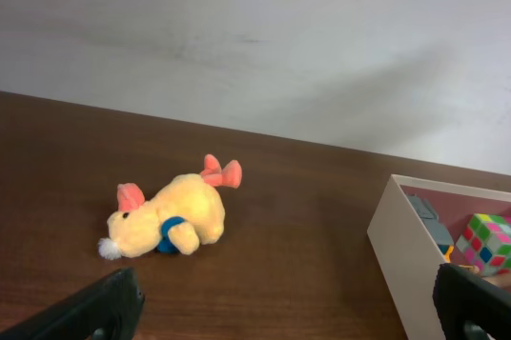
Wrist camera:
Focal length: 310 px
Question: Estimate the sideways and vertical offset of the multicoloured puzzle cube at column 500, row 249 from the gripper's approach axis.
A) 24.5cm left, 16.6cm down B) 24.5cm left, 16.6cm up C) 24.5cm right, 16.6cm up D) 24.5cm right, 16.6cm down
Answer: D

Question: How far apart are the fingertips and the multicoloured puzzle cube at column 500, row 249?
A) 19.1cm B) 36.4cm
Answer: B

